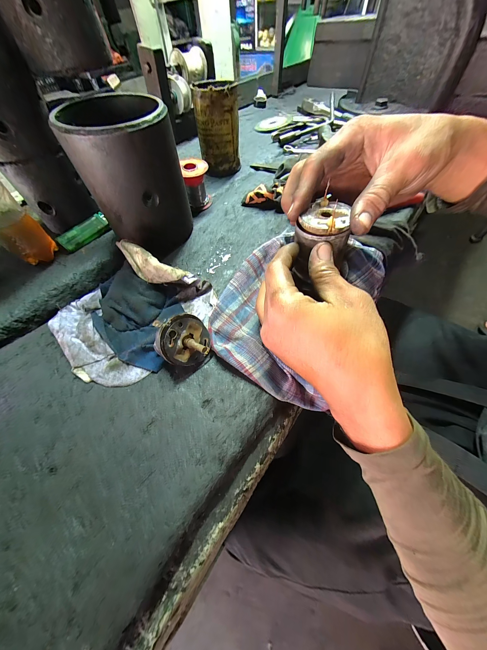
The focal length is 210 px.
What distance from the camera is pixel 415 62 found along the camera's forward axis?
422mm

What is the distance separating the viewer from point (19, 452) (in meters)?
0.173

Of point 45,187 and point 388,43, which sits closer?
point 45,187

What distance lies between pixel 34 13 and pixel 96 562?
0.445 meters

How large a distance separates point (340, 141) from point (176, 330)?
0.710 feet

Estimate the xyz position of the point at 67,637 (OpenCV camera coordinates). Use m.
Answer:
(-0.098, 0.173, 0.116)

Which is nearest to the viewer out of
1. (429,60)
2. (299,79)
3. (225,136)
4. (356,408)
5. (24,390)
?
(356,408)

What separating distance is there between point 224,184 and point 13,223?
31.3 cm

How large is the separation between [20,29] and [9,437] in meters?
0.367

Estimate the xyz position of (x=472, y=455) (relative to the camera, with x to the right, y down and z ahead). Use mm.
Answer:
(282, 160, 258)

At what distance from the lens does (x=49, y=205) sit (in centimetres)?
28.3

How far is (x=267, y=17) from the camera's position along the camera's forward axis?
1289 millimetres

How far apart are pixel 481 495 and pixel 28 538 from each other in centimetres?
43.8

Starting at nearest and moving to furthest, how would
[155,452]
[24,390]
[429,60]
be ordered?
[155,452] → [24,390] → [429,60]

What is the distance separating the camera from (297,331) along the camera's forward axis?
143 millimetres

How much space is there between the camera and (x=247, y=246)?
30.5cm

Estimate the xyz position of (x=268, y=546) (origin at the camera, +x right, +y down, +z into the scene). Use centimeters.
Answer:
(3.6, 32.1, 30.5)

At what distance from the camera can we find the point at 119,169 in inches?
8.03

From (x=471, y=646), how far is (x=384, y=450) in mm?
132

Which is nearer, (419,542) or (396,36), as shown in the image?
(419,542)

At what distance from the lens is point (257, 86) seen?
0.673 meters

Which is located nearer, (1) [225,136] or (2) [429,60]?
(1) [225,136]

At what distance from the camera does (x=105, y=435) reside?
0.593 feet
